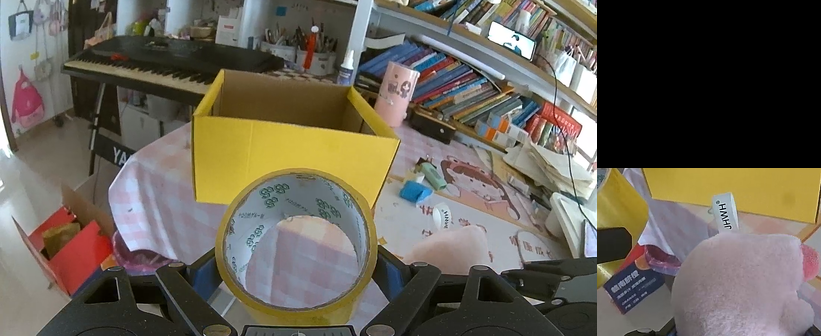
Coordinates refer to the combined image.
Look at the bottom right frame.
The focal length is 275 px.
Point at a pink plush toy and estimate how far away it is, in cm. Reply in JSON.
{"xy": [745, 304], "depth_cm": 10.3}
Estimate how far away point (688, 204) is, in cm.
36.9
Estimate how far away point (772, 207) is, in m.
0.325
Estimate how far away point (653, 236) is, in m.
0.610
